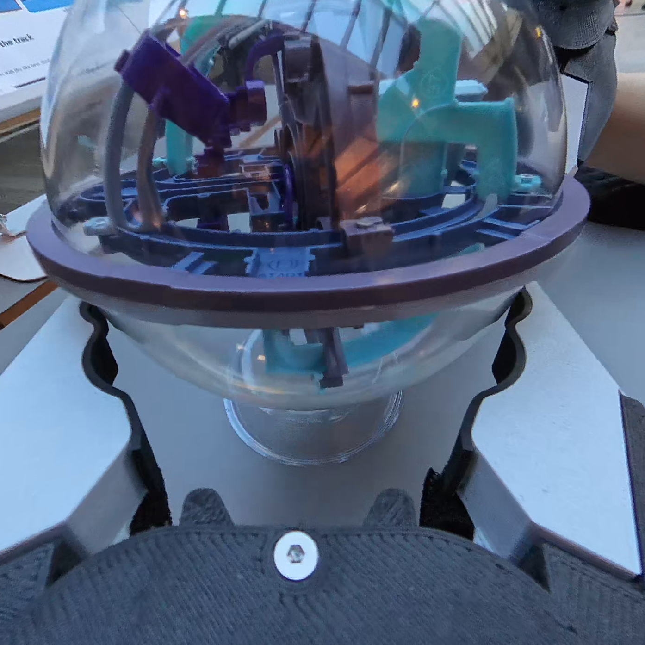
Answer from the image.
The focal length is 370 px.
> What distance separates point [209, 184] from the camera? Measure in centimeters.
7.5 centimeters.
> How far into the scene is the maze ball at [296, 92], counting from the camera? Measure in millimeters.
73 millimeters.
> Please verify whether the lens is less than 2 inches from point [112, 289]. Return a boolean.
False
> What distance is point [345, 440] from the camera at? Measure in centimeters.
20.9 centimeters.
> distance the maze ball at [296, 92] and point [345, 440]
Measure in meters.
0.176 meters.
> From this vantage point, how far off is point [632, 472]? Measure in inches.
2.7 inches.
